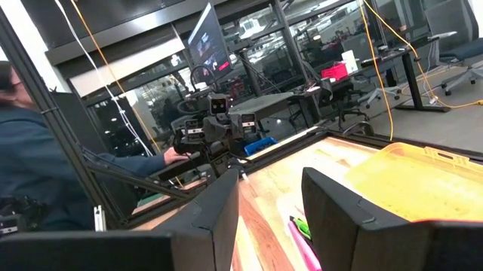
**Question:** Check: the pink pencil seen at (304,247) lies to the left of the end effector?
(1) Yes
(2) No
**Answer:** (2) No

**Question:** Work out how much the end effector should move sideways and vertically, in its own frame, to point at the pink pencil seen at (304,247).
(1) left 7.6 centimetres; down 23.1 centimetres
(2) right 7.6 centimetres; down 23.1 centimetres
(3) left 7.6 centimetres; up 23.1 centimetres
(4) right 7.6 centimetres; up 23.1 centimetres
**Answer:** (2) right 7.6 centimetres; down 23.1 centimetres

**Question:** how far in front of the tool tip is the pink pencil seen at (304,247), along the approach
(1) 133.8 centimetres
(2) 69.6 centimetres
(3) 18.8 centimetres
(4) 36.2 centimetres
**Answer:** (3) 18.8 centimetres

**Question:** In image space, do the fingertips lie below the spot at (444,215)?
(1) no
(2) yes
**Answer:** (1) no

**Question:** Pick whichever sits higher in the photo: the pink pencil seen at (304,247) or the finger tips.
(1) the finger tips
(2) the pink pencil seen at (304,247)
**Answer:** (1) the finger tips

